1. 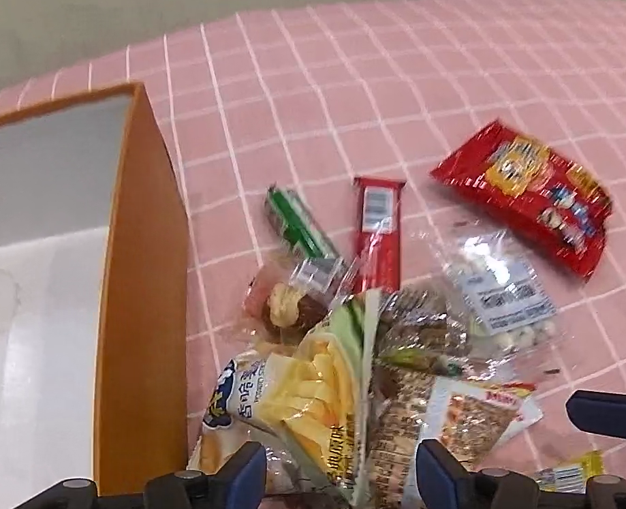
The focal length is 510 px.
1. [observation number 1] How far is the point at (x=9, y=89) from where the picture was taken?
18.1 inches
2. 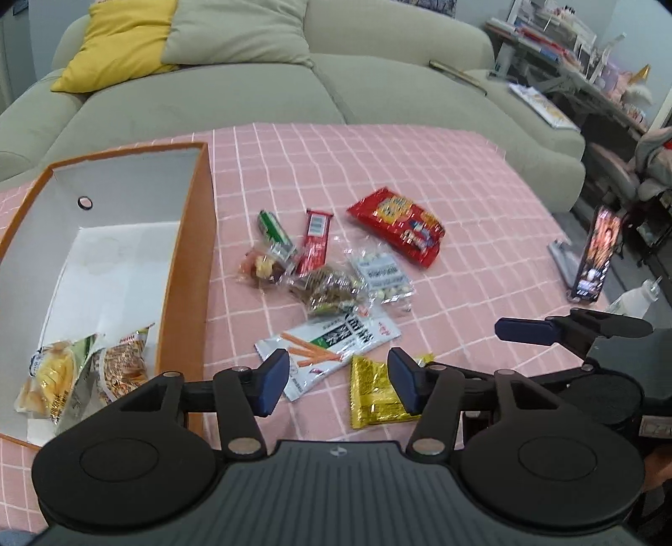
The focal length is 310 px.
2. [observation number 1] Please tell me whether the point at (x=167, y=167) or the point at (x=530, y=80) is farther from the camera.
the point at (x=530, y=80)
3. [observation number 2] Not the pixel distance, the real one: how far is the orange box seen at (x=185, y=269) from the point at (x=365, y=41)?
47.1 inches
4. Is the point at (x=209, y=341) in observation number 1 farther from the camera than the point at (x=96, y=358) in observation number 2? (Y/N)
Y
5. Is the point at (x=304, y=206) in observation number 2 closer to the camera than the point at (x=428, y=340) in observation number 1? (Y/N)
N
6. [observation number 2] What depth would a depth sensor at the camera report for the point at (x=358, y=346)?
11.7 inches
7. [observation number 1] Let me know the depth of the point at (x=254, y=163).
14.2 inches
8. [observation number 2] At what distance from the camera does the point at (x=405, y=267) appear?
14.8 inches
